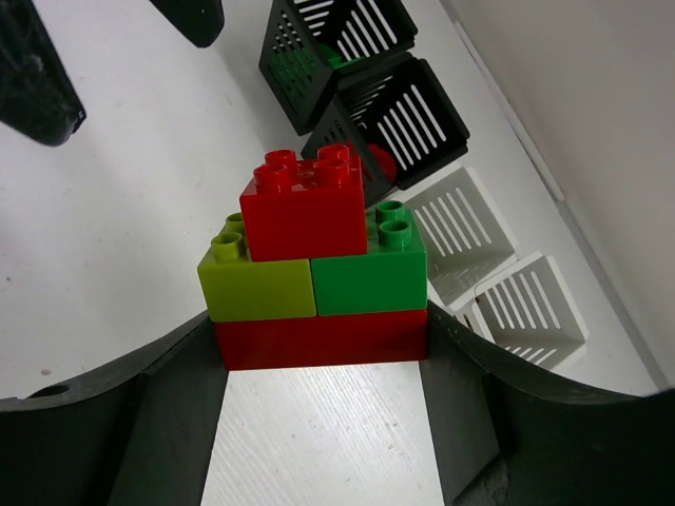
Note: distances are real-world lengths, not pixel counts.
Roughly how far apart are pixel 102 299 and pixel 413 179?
24.2cm

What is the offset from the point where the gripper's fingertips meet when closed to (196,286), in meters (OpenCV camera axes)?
(-0.108, 0.005, 0.180)

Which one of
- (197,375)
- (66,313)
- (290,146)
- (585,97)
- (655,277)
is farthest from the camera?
(655,277)

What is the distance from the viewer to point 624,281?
48.3 cm

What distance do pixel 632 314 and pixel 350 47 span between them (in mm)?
440

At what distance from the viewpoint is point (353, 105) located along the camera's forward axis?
1.089 feet

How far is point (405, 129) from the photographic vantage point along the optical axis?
352 millimetres

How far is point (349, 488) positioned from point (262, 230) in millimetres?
306

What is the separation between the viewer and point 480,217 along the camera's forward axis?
1.031ft

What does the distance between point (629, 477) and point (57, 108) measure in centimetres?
10.8

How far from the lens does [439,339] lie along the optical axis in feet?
0.370

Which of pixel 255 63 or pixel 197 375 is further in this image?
pixel 255 63

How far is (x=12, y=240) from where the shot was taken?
294mm

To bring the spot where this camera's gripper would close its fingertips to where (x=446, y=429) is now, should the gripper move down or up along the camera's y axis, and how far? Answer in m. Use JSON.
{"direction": "down", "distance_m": 0.025}

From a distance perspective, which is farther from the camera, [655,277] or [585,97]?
[655,277]

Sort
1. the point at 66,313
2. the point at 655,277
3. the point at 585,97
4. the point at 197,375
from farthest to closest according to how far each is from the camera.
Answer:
the point at 655,277 → the point at 585,97 → the point at 66,313 → the point at 197,375

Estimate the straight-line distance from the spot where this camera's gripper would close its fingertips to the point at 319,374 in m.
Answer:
0.215

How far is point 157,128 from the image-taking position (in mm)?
340

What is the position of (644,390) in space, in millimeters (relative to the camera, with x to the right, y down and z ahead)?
(343, 151, 462)

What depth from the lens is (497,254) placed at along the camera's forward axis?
1.045ft

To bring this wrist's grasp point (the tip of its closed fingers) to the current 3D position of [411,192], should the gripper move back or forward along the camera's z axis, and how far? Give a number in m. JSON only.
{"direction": "forward", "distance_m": 0.133}

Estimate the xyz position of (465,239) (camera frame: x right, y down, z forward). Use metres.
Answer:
(0.104, -0.013, 0.345)

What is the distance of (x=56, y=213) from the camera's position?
30.6 cm

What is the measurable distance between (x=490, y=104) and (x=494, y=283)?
0.845 feet

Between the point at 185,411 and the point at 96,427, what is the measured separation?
0.038 meters

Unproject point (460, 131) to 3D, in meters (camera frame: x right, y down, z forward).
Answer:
(0.088, -0.091, 0.304)

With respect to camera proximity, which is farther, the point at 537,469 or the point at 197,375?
the point at 197,375
